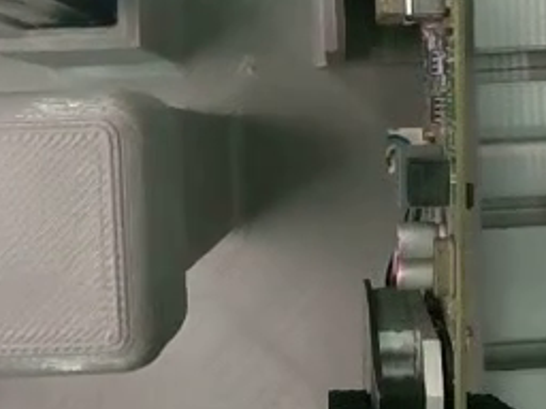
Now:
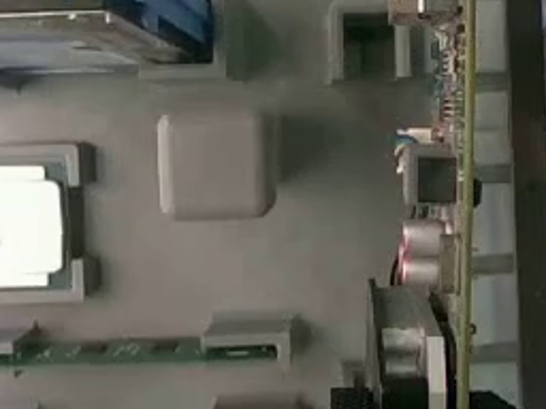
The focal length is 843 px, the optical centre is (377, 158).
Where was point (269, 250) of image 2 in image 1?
[227, 331]
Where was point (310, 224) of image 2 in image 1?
[291, 290]
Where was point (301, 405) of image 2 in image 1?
out of view
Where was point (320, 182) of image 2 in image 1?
[308, 222]
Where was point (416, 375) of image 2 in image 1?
moved
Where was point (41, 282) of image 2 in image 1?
out of view
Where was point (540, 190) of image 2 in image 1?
out of view
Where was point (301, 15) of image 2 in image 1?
out of view
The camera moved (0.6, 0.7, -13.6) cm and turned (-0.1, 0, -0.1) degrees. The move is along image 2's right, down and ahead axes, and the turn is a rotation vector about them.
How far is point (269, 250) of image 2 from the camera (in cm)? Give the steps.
Match in image 1: (227, 331)
Lens distortion: small
Without the rotation = (227, 331) rotated by (0.1, 0, 0.1) degrees = (227, 329)
Shift in y = 329 - 250 = 79 px
Pixels from centre = 329 - 158 = 171 px
Depth = (focal length · move down - pixels from centre · move ahead) / shift = (843 · 0.7 - 171 · (-13.6)) / 79 = (590.1 - (-2325.6)) / 79 = 2915.7 / 79 = 36.9 cm
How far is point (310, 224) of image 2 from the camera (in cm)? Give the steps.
Match in image 1: (291, 290)
Lens distortion: small
Without the rotation = (291, 290) rotated by (0.1, 0, 0.1) degrees = (291, 288)
Shift in y = 288 - 224 = 64 px
Pixels from centre = 288 - 158 = 130 px
Depth = (focal length · move down - pixels from centre · move ahead) / shift = (843 · 0.7 - 130 · (-13.6)) / 64 = (590.1 - (-1768)) / 64 = 2358.1 / 64 = 36.8 cm
